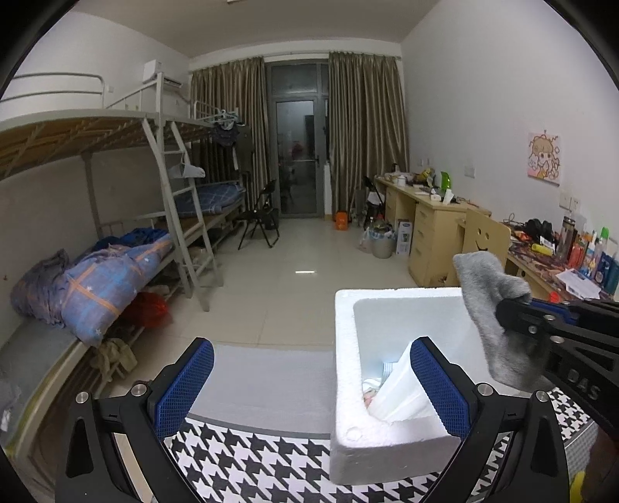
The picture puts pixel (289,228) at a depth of 3.4 m.
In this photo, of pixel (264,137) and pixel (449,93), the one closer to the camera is pixel (449,93).
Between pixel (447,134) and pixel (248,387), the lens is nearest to pixel (248,387).
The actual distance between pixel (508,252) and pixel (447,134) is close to 1.9 m.
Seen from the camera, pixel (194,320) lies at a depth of 1.6 m.
